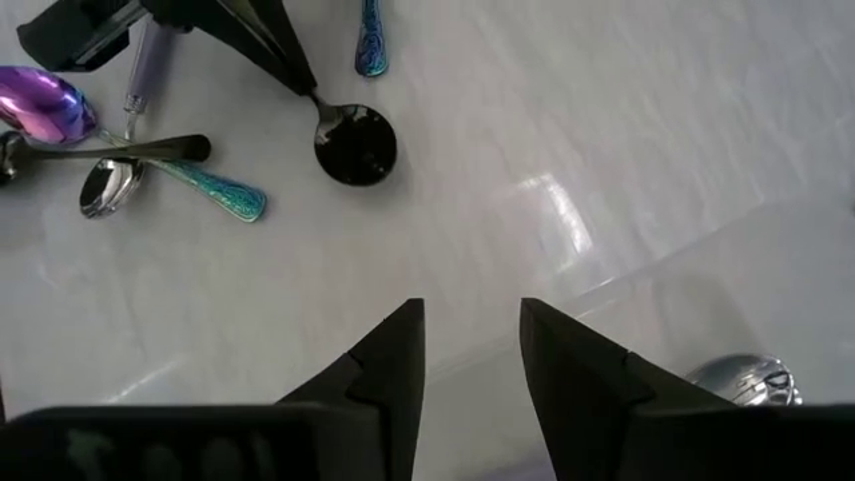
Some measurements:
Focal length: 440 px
Would a sideways shift to the camera's left take the gripper away from or toward the teal handle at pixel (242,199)?
Answer:
toward
If the image were rotated a full 360 degrees, which side would the teal handle be on, right or left?
Answer:
left
